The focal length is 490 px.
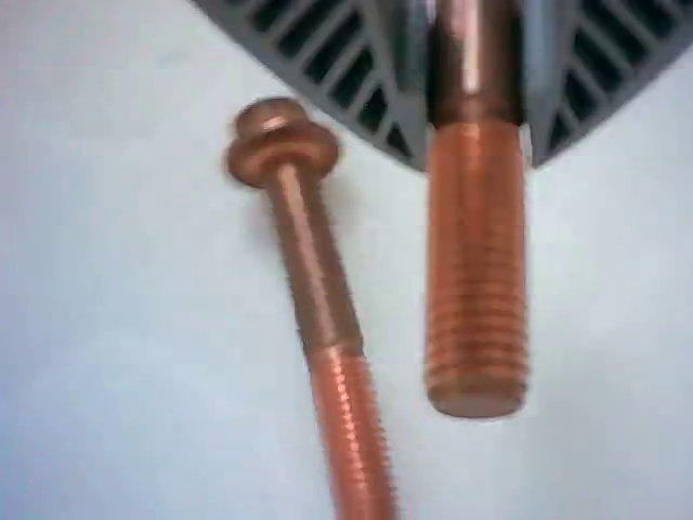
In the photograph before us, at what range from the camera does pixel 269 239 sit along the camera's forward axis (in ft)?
0.64

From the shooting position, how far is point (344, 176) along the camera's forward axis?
0.19m

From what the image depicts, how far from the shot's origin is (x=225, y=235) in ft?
0.64

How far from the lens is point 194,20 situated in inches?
6.76

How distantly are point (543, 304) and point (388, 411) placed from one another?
0.08m

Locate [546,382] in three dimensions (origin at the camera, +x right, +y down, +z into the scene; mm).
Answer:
(88, 54, 216)

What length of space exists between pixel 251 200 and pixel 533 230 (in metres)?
0.11

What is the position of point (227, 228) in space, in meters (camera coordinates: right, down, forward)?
(-0.047, -0.013, 0.194)

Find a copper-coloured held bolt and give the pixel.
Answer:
(476, 271)

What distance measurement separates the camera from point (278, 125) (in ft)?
0.50

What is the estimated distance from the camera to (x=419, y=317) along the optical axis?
206 millimetres

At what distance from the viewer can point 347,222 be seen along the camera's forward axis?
0.19 metres

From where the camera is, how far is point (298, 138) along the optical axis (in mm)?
157
